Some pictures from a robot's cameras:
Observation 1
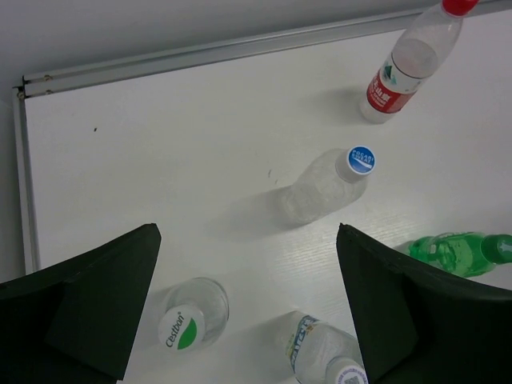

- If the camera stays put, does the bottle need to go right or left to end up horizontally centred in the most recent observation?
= left
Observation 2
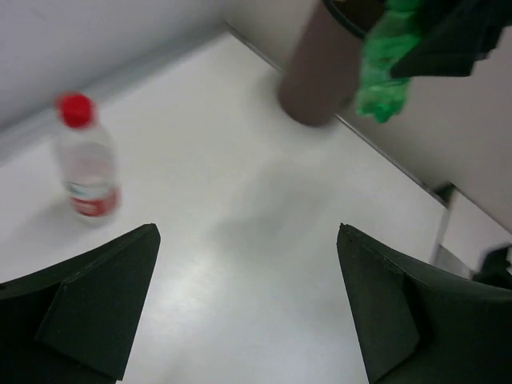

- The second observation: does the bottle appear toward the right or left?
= left
